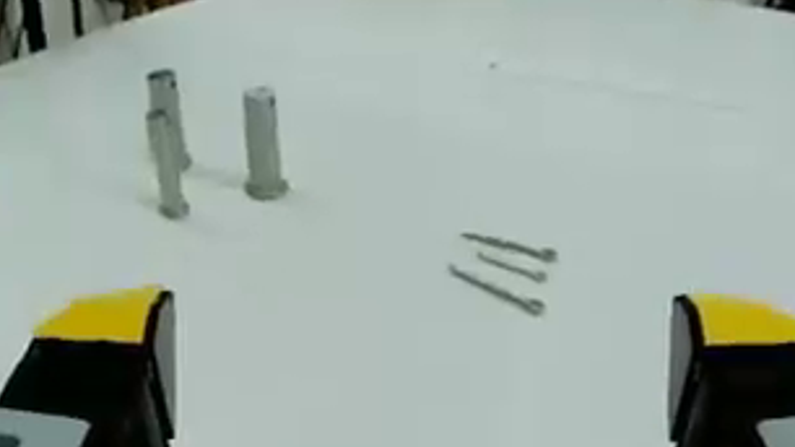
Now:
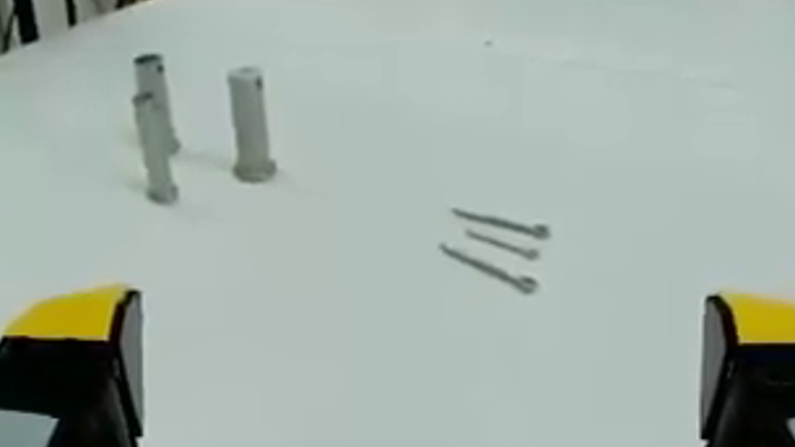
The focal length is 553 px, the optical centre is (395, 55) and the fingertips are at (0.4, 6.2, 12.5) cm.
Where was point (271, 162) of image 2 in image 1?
[283, 181]
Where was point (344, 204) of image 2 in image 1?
[354, 223]
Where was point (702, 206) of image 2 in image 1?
[704, 227]
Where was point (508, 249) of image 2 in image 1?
[515, 272]
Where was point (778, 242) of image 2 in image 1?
[775, 262]
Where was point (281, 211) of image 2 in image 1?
[293, 229]
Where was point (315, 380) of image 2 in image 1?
[327, 395]
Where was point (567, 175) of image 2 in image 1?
[572, 194]
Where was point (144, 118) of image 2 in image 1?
[156, 133]
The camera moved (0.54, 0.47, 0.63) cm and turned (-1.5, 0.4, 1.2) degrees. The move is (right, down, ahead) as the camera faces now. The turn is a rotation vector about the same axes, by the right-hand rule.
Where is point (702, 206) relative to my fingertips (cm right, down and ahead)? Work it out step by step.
Match in image 1: (704, 227)
Lens distortion: too large to triangulate
Estimated depth ≈ 27.8 cm
Right of the camera ≈ 17.9 cm
Down from the camera ≈ 8.8 cm
From the fingertips = (right, down, depth) - fingertips = (17.9, 8.8, 27.8) - (0.4, 6.2, 12.5) = (17.5, 2.6, 15.3) cm
Between the fingers? no
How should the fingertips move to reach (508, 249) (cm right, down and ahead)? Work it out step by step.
Match in image 1: (515, 272)
Lens distortion: too large to triangulate
Estimated depth ≈ 25.5 cm
Right of the camera ≈ 5.5 cm
Down from the camera ≈ 9.5 cm
From the fingertips = (right, down, depth) - fingertips = (5.5, 9.5, 25.5) - (0.4, 6.2, 12.5) = (5.1, 3.3, 13.0) cm
Between the fingers? no
